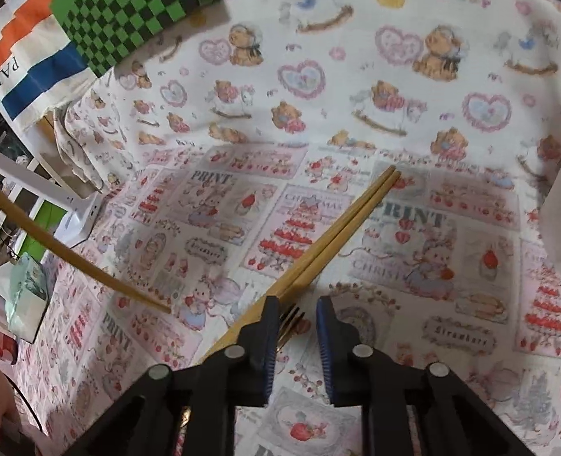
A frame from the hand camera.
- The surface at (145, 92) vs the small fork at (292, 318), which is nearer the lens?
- The small fork at (292, 318) sits closer.
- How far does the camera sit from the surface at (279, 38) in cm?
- It's 13.4 cm away.
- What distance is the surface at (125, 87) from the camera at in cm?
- The camera is 21.6 cm from the surface at (125, 87).
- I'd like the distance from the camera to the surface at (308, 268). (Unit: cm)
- It's 14.2 cm away.
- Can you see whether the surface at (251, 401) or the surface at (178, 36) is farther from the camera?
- The surface at (178, 36) is the farther one.
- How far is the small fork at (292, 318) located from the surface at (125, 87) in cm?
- roughly 29.5 cm
